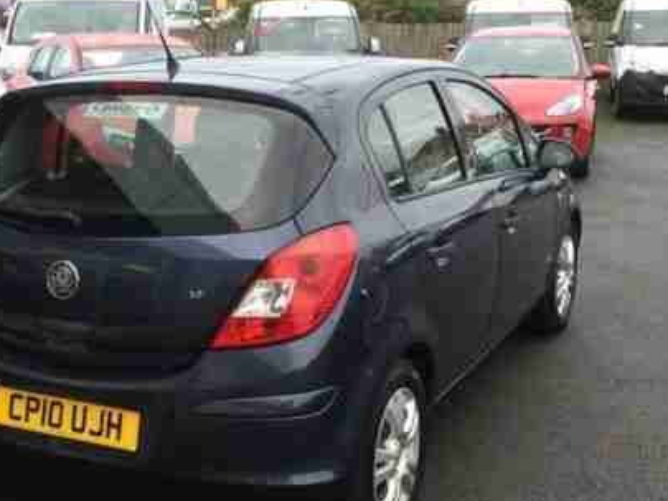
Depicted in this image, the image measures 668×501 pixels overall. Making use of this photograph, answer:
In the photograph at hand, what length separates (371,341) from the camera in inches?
133

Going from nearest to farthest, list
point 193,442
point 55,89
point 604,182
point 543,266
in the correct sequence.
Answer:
point 193,442 < point 55,89 < point 543,266 < point 604,182

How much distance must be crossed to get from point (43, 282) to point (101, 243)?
225 mm

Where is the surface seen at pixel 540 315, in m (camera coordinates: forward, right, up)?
(6.07, 1.14, -0.37)

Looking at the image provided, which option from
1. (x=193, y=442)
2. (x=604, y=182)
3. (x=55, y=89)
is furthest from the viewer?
(x=604, y=182)

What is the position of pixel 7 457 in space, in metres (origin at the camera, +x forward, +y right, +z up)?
(3.38, -1.06, -0.67)

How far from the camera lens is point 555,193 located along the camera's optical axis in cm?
569

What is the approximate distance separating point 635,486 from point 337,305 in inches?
68.1

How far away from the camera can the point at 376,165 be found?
12.0ft

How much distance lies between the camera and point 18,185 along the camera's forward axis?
3.56m

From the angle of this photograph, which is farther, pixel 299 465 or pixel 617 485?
pixel 617 485

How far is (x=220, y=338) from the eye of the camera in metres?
3.11

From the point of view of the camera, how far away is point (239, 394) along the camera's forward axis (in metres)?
3.10

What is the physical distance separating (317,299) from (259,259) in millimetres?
213

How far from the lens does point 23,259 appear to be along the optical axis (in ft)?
10.8

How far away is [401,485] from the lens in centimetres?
373

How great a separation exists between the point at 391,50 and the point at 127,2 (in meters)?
9.79

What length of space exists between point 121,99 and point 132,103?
6 centimetres

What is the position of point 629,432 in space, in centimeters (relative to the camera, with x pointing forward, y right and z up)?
(481, 130, -81)

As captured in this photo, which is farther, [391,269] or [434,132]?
[434,132]

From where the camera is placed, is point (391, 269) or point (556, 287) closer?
point (391, 269)

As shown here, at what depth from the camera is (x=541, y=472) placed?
14.3 feet

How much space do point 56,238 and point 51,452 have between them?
2.19ft
